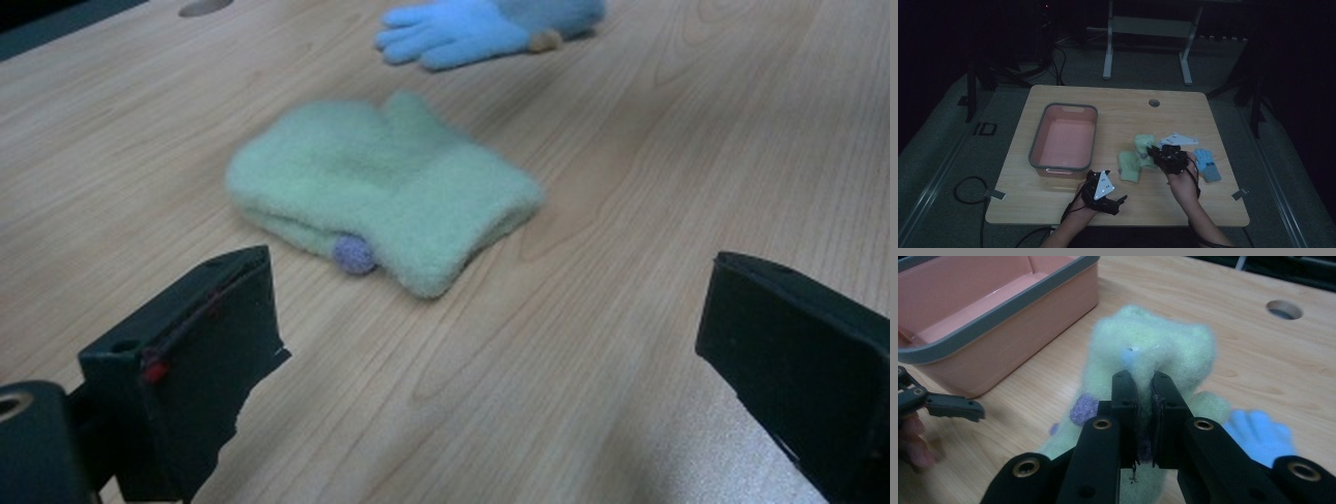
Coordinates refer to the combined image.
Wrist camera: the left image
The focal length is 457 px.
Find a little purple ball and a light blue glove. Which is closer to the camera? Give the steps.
Little purple ball: at (353, 253), depth ≈ 15.5 cm
Light blue glove: at (477, 26), depth ≈ 26.8 cm
Comparison: 15.5 < 26.8
Closer to the camera: little purple ball
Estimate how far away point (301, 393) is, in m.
0.133
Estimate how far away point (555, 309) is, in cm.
14.1
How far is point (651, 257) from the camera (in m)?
0.150
